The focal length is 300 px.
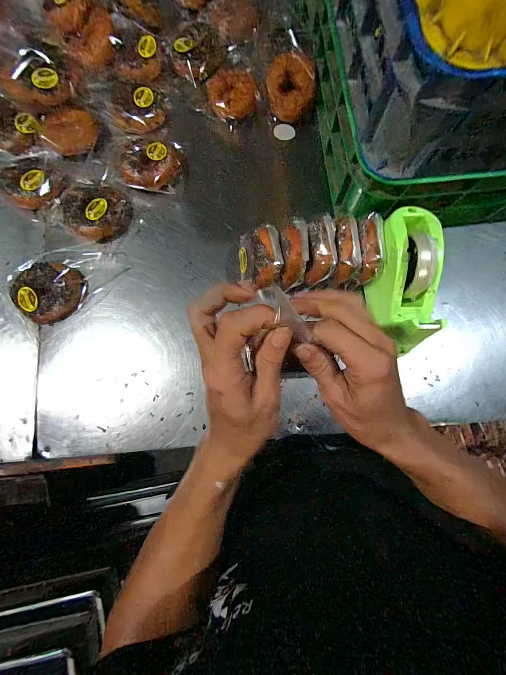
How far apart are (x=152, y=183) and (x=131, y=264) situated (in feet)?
0.46

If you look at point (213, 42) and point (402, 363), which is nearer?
point (402, 363)

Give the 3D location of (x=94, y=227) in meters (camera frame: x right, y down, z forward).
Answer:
(-0.257, -0.178, 0.482)

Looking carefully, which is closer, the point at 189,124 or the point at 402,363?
the point at 402,363

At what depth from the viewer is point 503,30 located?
0.23 meters

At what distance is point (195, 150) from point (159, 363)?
38.4cm

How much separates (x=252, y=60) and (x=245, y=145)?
0.514 ft

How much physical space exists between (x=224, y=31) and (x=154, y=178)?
317 millimetres

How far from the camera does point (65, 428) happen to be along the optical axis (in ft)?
1.53

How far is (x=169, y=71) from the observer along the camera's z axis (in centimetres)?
53.6

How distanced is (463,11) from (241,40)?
1.514 feet

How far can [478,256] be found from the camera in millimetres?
514

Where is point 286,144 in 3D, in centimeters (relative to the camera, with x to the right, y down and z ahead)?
(6.2, -35.4, 54.3)

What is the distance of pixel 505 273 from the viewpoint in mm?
511

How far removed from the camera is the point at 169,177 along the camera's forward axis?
503mm

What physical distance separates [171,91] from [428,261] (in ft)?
1.74

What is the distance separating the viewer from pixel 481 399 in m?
0.47

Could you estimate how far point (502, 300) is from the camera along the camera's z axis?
0.50 meters

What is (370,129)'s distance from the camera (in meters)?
0.36

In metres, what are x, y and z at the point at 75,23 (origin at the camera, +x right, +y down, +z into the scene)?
(-0.299, -0.528, 0.499)
